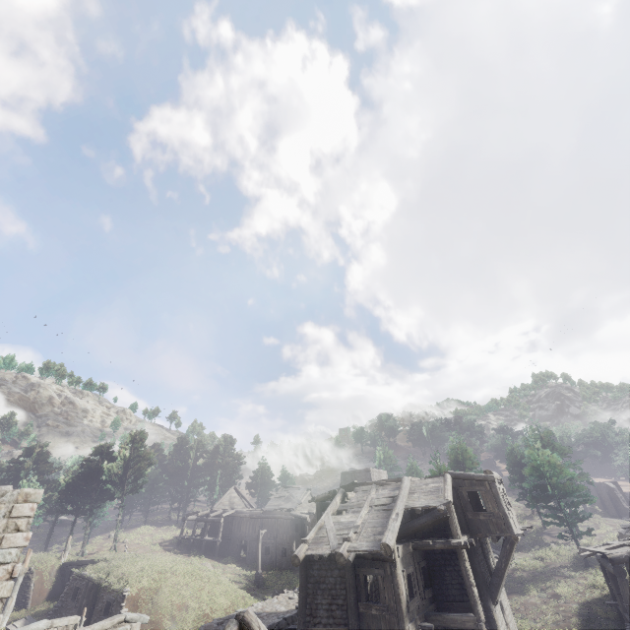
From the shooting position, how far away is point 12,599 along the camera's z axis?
23.5 meters

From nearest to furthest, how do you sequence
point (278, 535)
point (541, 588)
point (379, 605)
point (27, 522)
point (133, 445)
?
point (27, 522)
point (379, 605)
point (541, 588)
point (278, 535)
point (133, 445)

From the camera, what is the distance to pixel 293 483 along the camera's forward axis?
7256 cm

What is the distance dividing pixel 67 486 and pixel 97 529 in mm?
33146

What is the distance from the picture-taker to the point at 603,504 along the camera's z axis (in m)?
48.3

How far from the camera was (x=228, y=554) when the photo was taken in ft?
136

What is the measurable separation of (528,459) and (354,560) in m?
35.2

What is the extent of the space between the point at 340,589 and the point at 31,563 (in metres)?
30.8

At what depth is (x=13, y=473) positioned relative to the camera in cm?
4466

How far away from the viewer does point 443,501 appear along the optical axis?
16141mm

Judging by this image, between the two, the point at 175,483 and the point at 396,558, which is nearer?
the point at 396,558

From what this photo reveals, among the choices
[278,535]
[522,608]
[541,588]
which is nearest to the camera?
[522,608]

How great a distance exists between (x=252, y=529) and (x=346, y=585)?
3275cm

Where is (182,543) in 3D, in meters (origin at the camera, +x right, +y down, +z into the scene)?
(-18.41, 31.83, 43.81)

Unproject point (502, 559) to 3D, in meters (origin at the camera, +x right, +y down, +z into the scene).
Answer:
(9.39, 12.25, 15.77)

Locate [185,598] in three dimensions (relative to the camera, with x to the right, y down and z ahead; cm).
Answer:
(-948, 2072, 2306)

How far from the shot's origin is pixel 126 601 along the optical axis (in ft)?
68.1

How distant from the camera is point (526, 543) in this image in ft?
111

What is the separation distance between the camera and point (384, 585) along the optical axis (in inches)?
550

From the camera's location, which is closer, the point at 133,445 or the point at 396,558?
the point at 396,558

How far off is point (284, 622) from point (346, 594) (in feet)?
33.9

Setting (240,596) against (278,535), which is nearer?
(240,596)

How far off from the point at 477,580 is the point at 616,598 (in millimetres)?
8887
